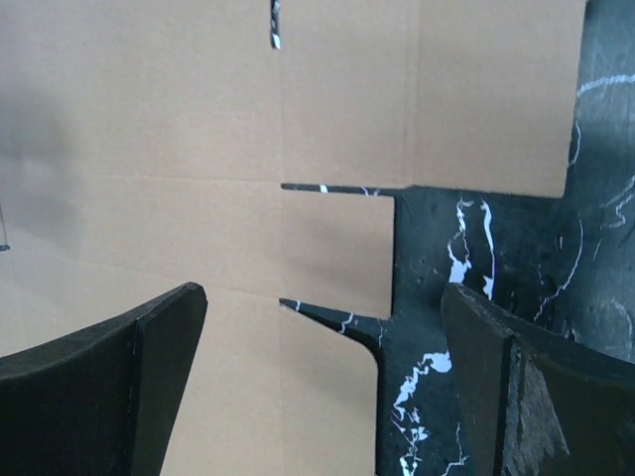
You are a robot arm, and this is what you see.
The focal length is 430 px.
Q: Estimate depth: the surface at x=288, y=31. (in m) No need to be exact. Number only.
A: 0.19
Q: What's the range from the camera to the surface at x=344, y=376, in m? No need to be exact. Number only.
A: 0.21
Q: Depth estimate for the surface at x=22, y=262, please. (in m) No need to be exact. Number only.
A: 0.34
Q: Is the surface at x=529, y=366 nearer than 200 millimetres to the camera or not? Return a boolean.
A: true
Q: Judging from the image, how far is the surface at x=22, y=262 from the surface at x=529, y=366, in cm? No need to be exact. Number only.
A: 37
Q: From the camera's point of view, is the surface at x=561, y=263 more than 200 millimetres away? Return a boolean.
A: false
